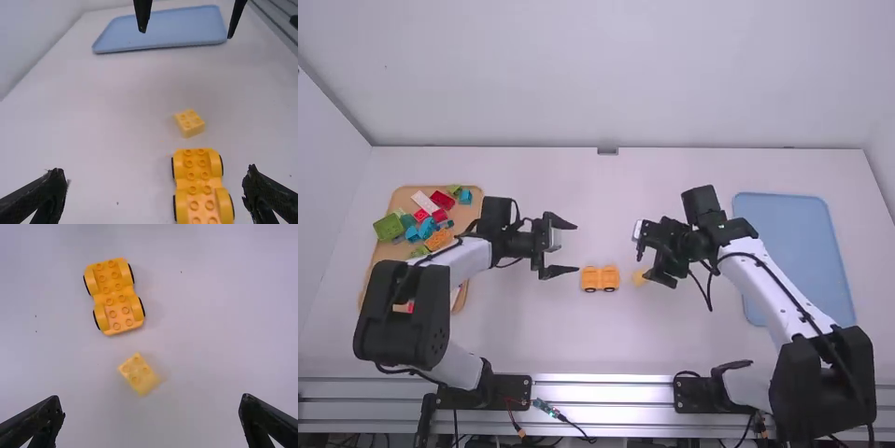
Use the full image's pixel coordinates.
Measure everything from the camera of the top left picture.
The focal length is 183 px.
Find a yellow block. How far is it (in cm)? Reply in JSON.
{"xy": [190, 123], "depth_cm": 26.8}
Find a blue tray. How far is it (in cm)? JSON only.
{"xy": [186, 28], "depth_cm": 53.8}
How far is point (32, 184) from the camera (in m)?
0.073
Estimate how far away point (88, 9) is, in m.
0.832
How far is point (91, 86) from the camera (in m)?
0.409
